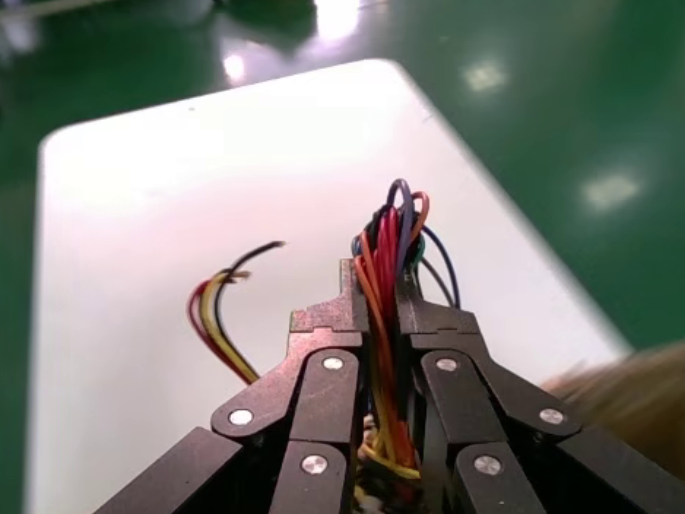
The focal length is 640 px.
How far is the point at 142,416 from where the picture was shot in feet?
2.09

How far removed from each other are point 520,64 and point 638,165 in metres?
0.68

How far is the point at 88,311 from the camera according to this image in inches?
29.09

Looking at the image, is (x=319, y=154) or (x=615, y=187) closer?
(x=319, y=154)

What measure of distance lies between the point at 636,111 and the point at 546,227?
68.4 cm

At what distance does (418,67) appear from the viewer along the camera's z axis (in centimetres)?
250.1

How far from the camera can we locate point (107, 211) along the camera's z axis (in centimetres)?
86.6

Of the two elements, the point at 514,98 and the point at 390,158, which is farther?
the point at 514,98

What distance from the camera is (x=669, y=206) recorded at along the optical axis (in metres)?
1.89

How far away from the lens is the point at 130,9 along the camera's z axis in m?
3.04

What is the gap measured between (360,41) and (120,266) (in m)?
2.12

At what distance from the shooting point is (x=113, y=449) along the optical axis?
2.010ft

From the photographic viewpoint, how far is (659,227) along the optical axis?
72.22 inches

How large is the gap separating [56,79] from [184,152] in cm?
201.7

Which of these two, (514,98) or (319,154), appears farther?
(514,98)

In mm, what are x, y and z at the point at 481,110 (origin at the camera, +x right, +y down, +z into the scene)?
(491, -519, 2280)

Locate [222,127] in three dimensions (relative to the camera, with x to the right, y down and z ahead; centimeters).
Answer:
(-18.5, -19.9, 98.9)

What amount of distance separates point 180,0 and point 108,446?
2.87 m

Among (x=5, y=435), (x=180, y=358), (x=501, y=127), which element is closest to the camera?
(x=180, y=358)

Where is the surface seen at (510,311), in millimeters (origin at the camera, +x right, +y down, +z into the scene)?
(184, 60, 699)

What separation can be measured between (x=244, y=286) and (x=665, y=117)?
6.360 ft

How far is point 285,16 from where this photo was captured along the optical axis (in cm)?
287.3

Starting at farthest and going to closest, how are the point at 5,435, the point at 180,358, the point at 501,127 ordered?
the point at 501,127 → the point at 5,435 → the point at 180,358
